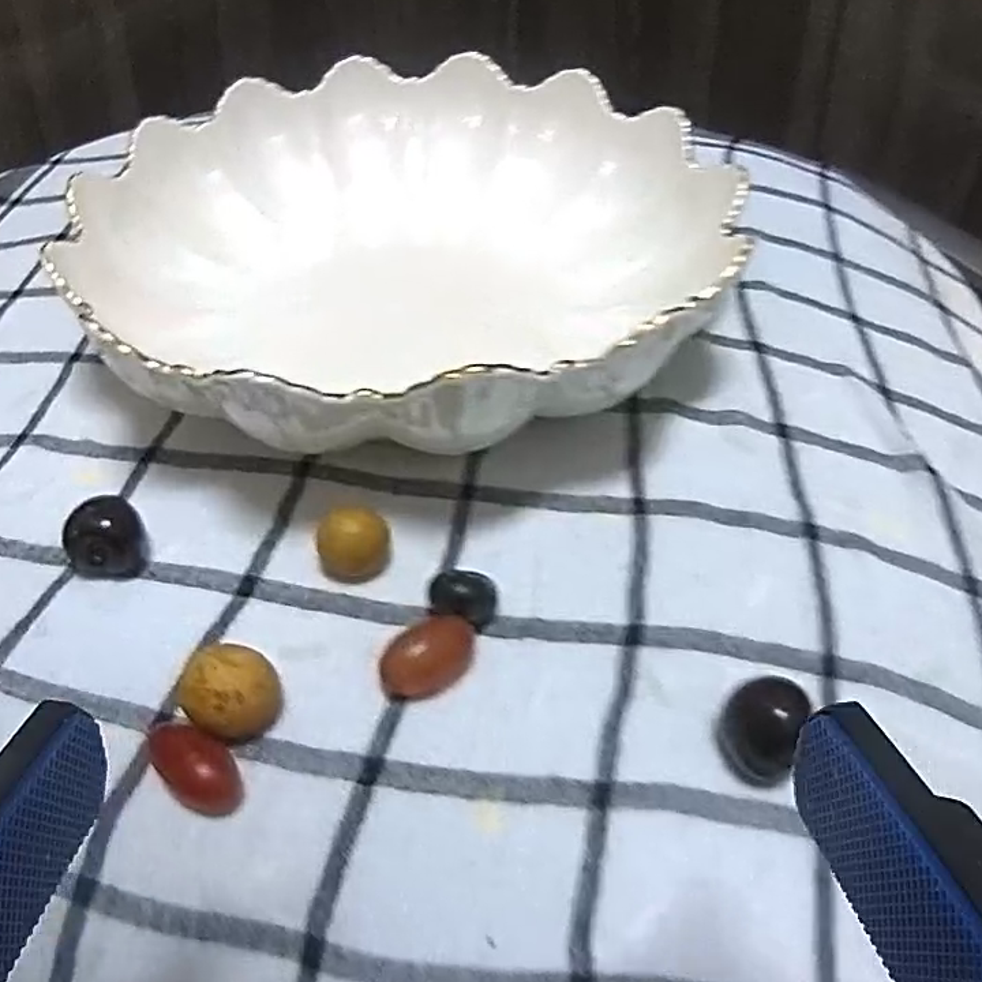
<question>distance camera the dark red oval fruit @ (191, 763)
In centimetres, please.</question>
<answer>around 20.0 cm</answer>
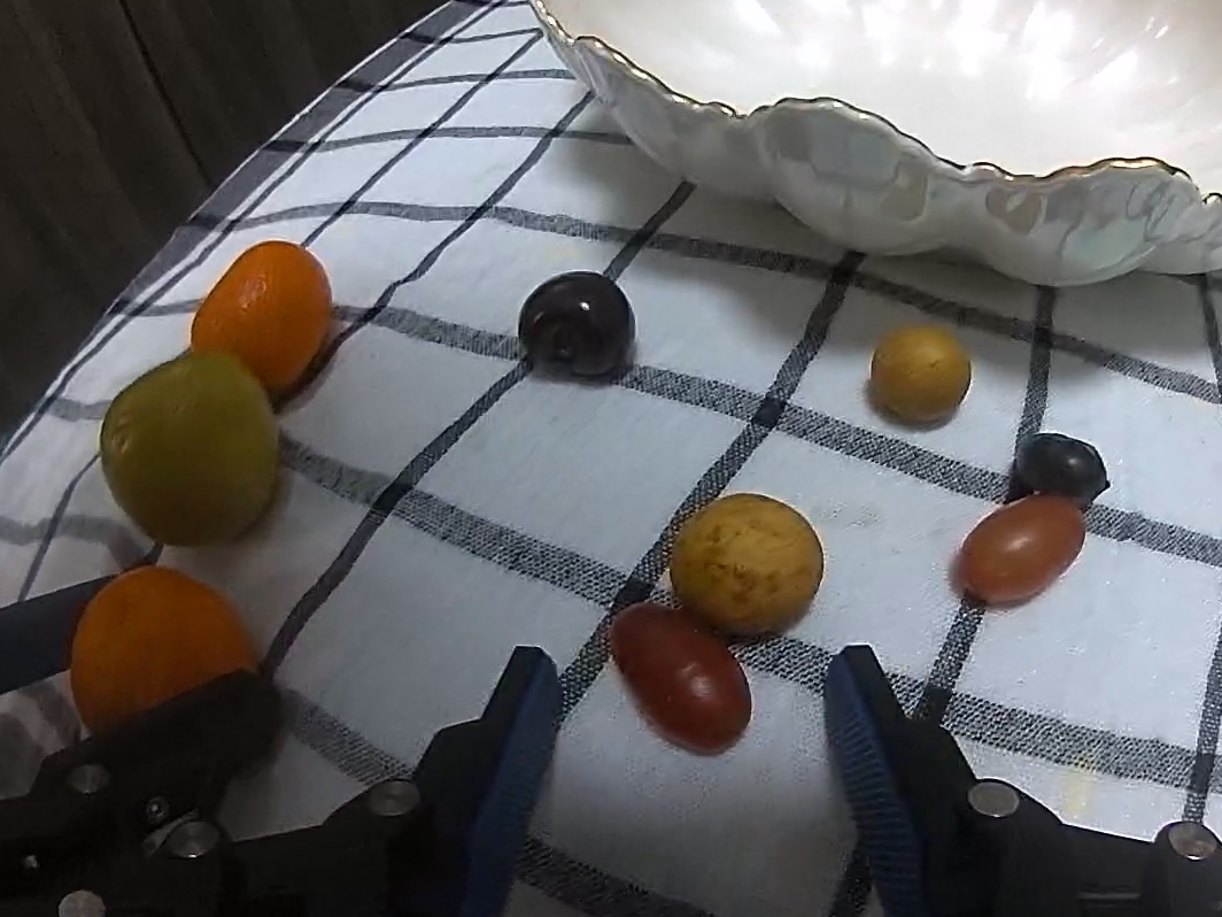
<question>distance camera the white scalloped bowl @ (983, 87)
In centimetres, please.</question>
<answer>around 24.6 cm</answer>
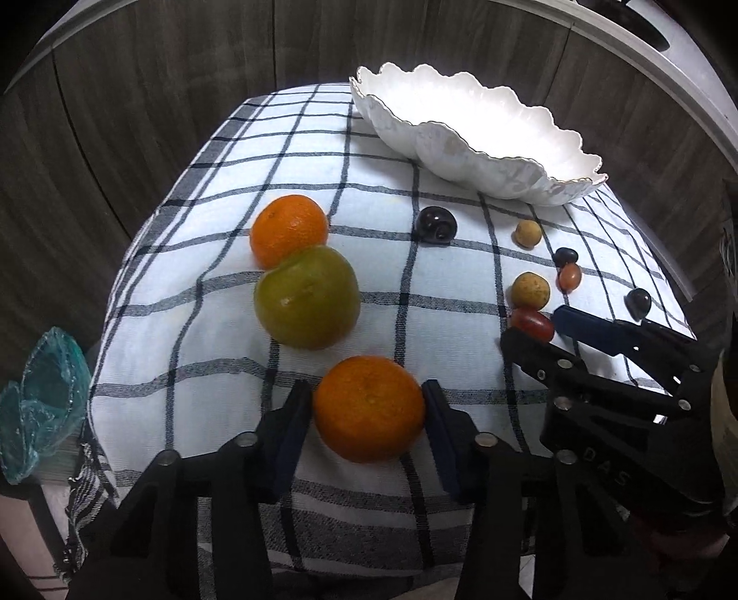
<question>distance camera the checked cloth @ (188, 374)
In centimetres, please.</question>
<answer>around 12.3 cm</answer>
